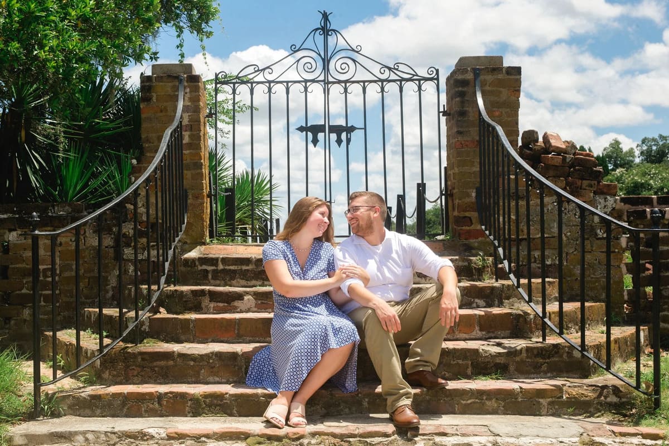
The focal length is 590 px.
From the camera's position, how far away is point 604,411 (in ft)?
10.8

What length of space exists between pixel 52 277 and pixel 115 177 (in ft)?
12.9

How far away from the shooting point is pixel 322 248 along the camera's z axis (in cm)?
345

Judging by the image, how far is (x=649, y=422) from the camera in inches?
122

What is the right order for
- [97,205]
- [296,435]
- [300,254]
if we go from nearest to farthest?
[296,435], [300,254], [97,205]

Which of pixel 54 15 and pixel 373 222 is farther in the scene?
pixel 54 15

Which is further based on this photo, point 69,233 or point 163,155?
point 69,233

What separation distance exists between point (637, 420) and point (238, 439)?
209 centimetres

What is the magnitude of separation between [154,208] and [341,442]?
286 centimetres

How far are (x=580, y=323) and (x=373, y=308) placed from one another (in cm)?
176

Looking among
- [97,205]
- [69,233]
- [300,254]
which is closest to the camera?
[300,254]

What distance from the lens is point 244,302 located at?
4.17 m

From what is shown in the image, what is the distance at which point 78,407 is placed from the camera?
3.33m

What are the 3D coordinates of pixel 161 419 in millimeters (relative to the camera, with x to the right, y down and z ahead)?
(-940, 1068, 3223)

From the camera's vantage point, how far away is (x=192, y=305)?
412cm

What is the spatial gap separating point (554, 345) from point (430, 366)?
879mm

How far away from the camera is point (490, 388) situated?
3.28 metres

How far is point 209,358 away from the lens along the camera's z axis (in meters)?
3.53

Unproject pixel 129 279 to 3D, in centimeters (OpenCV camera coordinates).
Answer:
(-169, 46, 488)

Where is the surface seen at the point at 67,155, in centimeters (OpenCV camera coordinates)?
(-298, -75, 661)

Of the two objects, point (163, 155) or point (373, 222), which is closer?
point (373, 222)

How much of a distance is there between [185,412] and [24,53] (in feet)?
11.4

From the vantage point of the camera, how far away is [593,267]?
5031 millimetres
